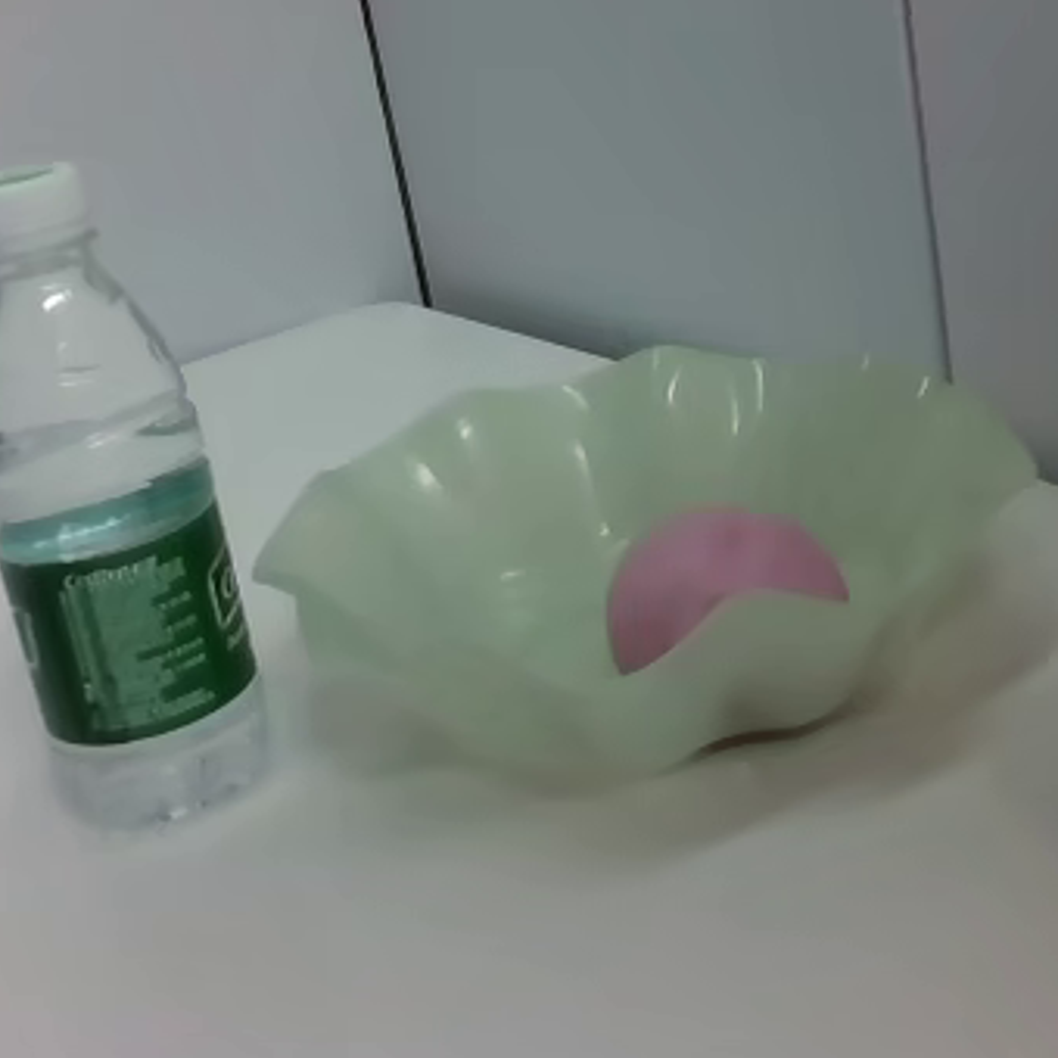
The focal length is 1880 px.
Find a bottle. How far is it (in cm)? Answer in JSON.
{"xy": [91, 471], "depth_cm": 48.4}
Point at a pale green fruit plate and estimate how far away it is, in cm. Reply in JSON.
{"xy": [443, 564], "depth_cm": 58.7}
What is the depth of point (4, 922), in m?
0.479
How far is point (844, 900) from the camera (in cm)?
42.7
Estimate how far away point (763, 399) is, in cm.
61.5
